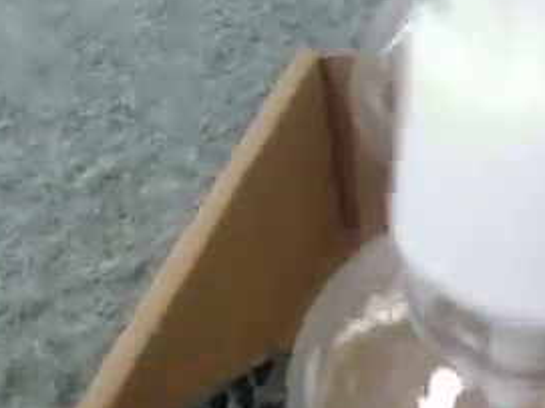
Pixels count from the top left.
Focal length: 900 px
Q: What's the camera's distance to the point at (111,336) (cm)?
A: 20.0 cm.
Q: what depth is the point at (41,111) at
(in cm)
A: Close to 25.2 cm.
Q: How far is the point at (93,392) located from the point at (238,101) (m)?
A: Around 0.128 m.
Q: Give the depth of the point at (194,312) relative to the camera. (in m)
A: About 0.151 m.
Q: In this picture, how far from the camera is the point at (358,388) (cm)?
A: Somewhere near 9.0 cm.
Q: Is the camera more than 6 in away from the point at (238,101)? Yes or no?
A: Yes.
